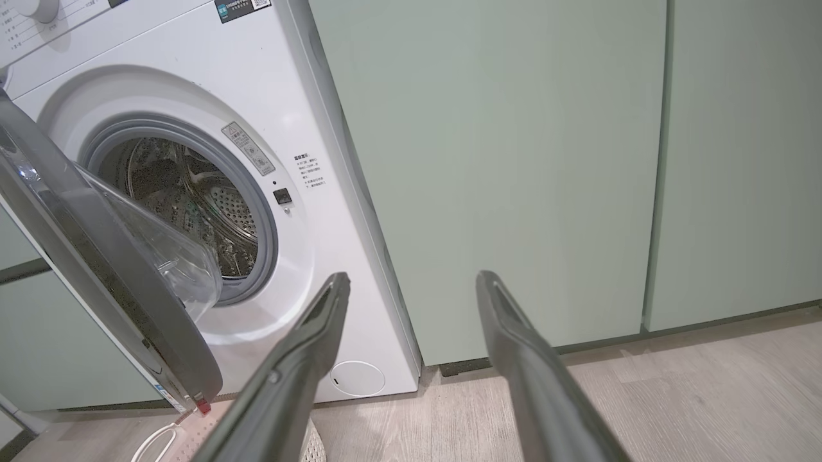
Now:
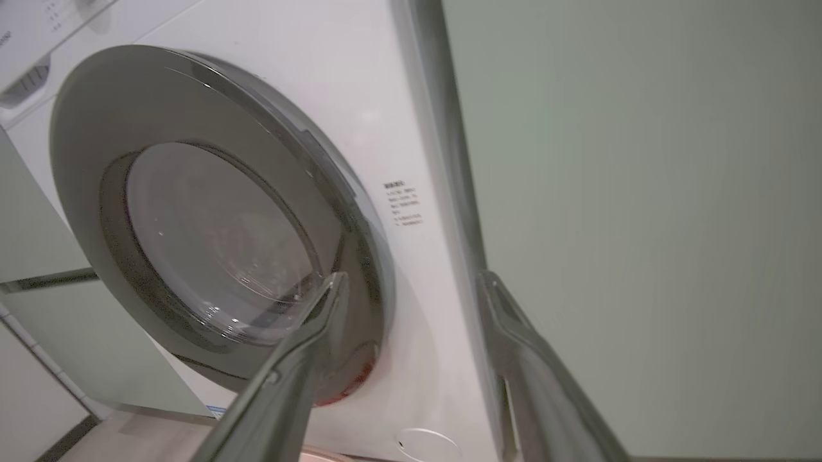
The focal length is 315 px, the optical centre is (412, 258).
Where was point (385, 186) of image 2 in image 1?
[295, 158]
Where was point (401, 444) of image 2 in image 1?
[336, 381]
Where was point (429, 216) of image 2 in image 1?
[329, 178]
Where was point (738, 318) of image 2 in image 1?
[536, 232]
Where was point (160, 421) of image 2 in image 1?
[104, 423]
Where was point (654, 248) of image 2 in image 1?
[474, 189]
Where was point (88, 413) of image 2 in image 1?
[23, 428]
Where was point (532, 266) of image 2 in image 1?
[404, 210]
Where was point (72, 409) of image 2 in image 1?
[8, 425]
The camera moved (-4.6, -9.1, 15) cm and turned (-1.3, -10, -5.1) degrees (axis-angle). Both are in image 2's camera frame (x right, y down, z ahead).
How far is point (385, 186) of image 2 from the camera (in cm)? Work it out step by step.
In image 1: (295, 158)
Lens distortion: small
Without the rotation = (295, 158) rotated by (1.3, 10, 5.1) degrees = (363, 147)
Parallax in y = 147 - 186 = -39 px
Pixels from centre = 147 - 258 = -111 px
Depth = (focal length * move down - pixels from centre * move ahead) / parallax = (315 * (-9.1) - (-111) * 15) / (-39) = (-2866.5 - (-1665)) / (-39) = -1201.5 / (-39) = 30.8 cm
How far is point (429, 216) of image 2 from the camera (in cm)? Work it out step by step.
In image 1: (329, 178)
Lens distortion: small
Without the rotation = (329, 178) rotated by (1.3, 10, 5.1) degrees = (393, 168)
Parallax in y = 168 - 216 = -48 px
Pixels from centre = 168 - 258 = -90 px
Depth = (focal length * move down - pixels from centre * move ahead) / parallax = (315 * (-9.1) - (-90) * 15) / (-48) = (-2866.5 - (-1350)) / (-48) = -1516.5 / (-48) = 31.6 cm
